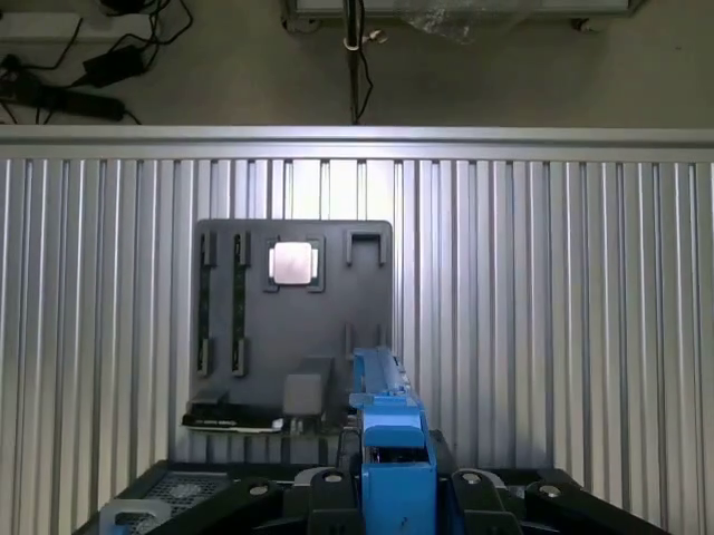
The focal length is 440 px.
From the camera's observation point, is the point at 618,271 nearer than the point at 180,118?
Yes

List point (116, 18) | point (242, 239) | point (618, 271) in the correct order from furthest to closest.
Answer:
1. point (116, 18)
2. point (618, 271)
3. point (242, 239)

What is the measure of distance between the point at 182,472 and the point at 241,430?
0.113 m

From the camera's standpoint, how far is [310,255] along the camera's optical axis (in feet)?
1.451

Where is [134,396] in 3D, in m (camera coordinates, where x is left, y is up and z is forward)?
(0.231, -0.129, 0.454)

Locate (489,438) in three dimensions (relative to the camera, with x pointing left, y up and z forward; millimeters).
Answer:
(-138, -172, 453)

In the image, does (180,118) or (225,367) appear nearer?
(225,367)

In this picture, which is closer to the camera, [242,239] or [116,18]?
[242,239]

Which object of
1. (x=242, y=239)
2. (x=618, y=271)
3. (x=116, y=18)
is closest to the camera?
(x=242, y=239)

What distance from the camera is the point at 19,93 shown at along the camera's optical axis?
1304 millimetres

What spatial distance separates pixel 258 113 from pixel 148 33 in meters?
0.398

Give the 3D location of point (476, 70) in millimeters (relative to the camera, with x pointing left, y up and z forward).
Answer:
(-365, 611, 1320)

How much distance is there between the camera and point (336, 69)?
1327 millimetres

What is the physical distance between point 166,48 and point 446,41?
85.4cm

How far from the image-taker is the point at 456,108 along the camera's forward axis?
1.310 metres

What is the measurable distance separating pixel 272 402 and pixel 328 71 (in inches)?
45.41

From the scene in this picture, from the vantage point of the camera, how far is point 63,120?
4.334ft

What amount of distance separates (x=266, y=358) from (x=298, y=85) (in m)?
1.098

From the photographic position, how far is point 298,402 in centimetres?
31.6

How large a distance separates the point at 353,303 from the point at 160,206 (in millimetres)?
231

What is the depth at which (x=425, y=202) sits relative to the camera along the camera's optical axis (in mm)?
467

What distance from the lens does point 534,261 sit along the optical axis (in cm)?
46.4

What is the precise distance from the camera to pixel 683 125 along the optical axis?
1.318 metres
